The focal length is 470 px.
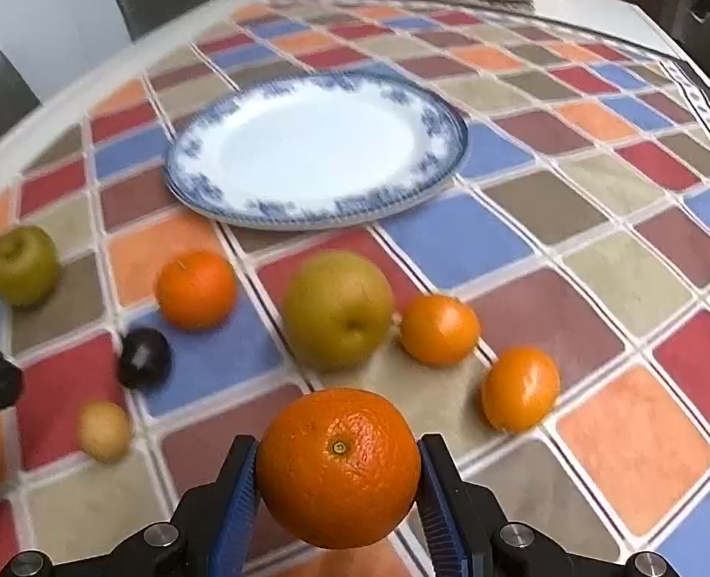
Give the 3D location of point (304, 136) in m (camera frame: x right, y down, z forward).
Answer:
(-0.037, -0.114, 0.335)

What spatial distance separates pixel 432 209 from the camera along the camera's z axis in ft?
0.91

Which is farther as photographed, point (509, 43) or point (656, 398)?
point (509, 43)

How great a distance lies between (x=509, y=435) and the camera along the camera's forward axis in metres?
0.18

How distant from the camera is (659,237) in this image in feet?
0.87

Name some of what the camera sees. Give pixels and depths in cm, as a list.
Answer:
- blue-rimmed white plate (194, 180): 29.0 cm
- small brown fruit (103, 428): 16.3 cm

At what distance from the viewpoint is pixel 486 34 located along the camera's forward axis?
523mm

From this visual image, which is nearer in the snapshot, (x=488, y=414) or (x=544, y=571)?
(x=544, y=571)

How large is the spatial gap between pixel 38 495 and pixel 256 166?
0.800 ft

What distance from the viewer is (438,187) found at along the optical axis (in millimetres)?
270

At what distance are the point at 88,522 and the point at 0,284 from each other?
0.14 metres

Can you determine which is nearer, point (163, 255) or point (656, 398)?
point (656, 398)

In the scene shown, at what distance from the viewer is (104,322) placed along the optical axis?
0.23 meters

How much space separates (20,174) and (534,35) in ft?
2.07

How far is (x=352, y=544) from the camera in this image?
96 millimetres

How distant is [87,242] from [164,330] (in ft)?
0.36

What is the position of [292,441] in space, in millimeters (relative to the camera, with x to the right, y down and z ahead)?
(-13, 33, 97)

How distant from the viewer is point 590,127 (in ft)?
1.17
